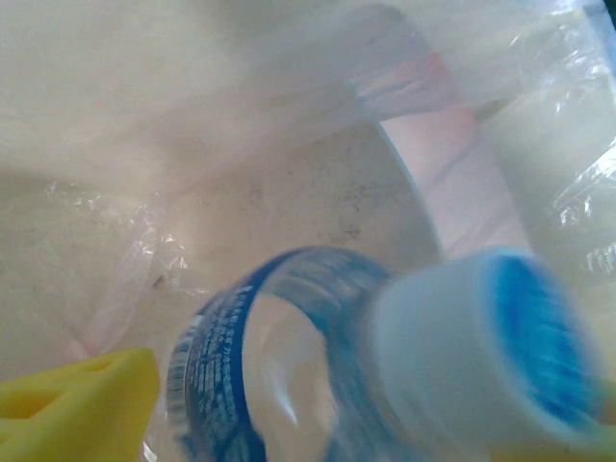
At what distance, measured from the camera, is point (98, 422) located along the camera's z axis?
71mm

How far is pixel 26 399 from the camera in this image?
7.1 cm

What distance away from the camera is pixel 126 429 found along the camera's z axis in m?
0.081

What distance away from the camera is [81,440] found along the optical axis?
0.216 ft

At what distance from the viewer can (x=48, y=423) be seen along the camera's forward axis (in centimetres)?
5.9
